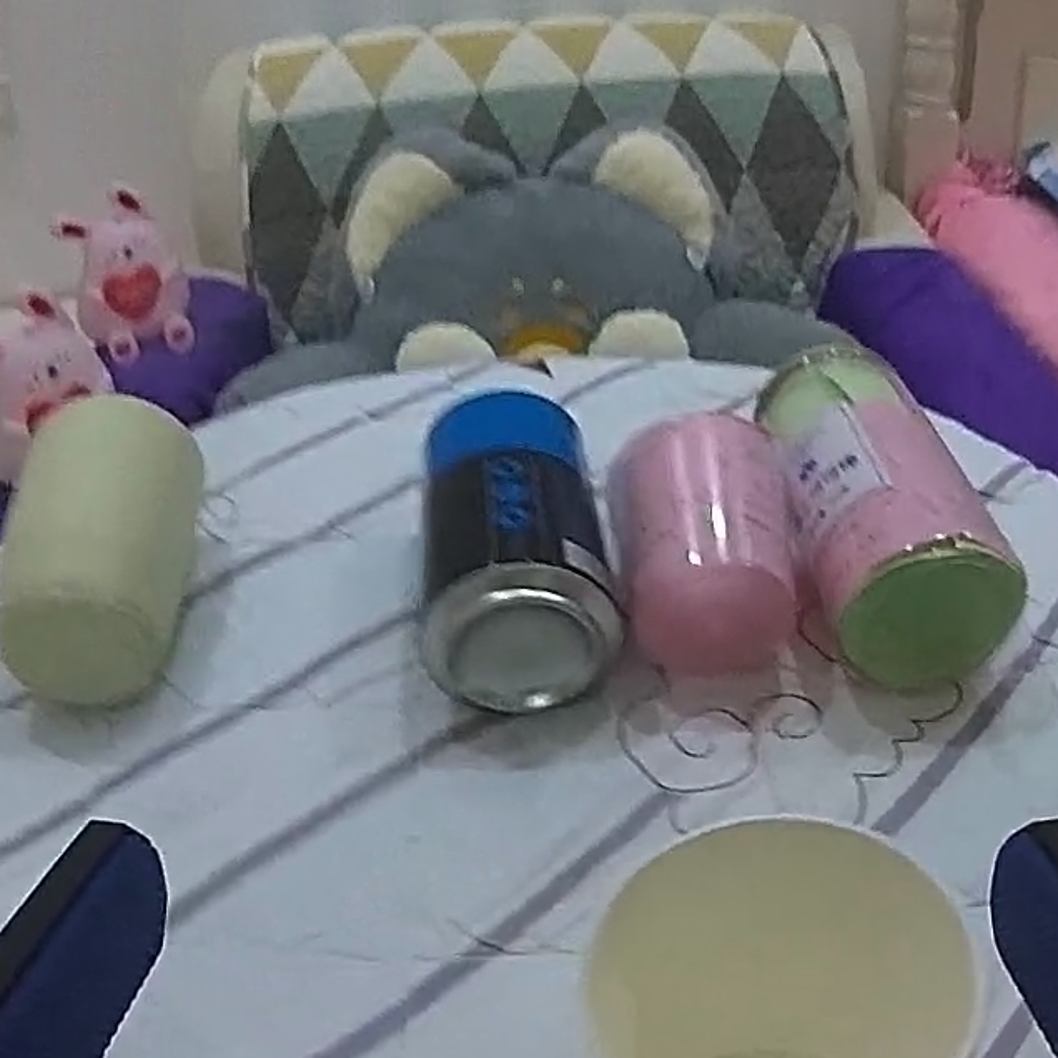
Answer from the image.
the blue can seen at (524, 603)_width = 0.06m
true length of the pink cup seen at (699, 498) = 0.09m
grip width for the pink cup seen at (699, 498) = 0.05m
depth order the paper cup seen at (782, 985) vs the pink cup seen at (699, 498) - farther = The pink cup
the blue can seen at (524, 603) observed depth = 0.31m
